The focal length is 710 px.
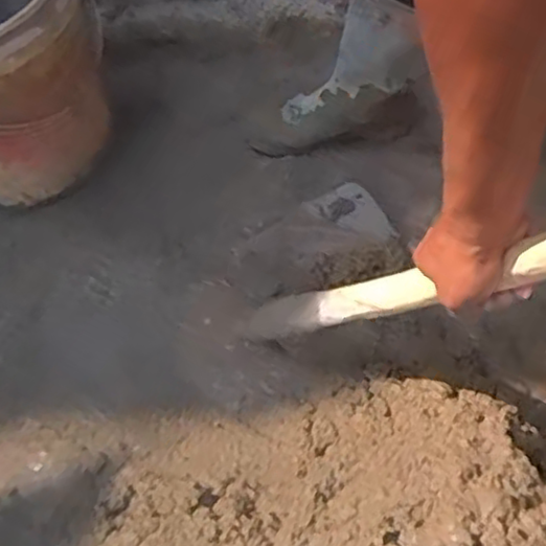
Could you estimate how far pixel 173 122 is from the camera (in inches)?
44.68

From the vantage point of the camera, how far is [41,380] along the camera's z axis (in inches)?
38.42

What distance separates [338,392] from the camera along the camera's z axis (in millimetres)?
913

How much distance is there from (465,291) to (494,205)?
79mm

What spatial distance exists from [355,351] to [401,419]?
113 mm

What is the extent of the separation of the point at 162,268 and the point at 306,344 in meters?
0.246

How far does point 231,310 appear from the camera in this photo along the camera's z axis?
0.996 metres

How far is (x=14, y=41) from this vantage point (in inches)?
31.33

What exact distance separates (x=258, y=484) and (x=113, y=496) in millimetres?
165

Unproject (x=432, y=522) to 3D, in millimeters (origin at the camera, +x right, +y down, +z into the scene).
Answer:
(149, 224, 703)

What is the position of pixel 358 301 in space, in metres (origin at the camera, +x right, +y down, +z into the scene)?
(0.083, 0.024, 0.700)

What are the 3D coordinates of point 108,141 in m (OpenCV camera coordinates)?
(-0.255, -0.208, 1.099)

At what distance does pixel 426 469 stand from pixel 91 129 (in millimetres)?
659

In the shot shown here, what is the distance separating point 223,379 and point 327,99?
427 mm

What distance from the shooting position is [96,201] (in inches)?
42.77

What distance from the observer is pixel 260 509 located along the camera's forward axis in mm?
824

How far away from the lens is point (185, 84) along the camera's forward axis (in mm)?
1161

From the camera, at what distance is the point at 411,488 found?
2.433 ft
